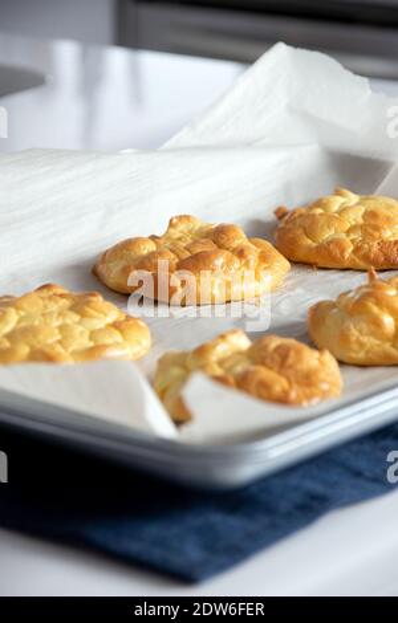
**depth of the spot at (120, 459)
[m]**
About 0.859 m.

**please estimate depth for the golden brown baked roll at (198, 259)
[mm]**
Its depth is about 1102 mm.

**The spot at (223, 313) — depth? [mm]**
About 1073 mm.

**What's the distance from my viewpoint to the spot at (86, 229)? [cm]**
I'd estimate 113.0 cm.

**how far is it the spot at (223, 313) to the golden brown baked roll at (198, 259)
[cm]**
Approximately 4.2 cm.

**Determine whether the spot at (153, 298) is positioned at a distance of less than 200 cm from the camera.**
Yes

